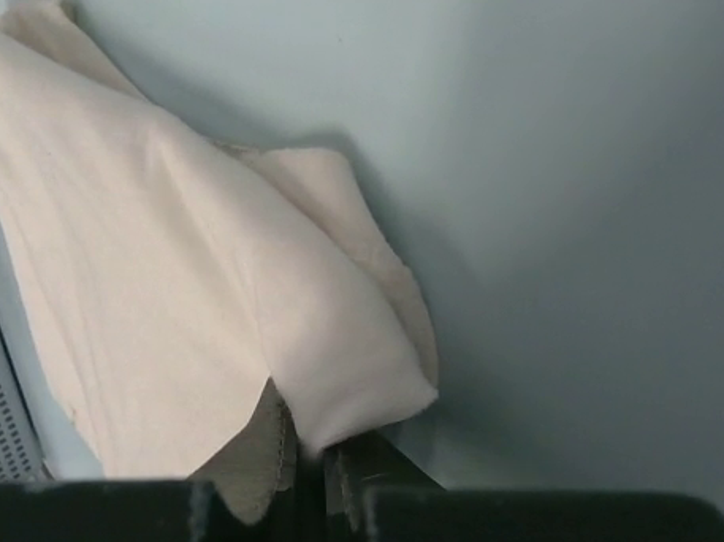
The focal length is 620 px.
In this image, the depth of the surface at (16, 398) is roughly 64.3 centimetres.
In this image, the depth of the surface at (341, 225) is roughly 14.7 centimetres.
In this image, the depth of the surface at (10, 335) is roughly 59.2 centimetres.
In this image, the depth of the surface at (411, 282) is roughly 14.4 centimetres.
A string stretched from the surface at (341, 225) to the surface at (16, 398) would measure 63.9 centimetres.
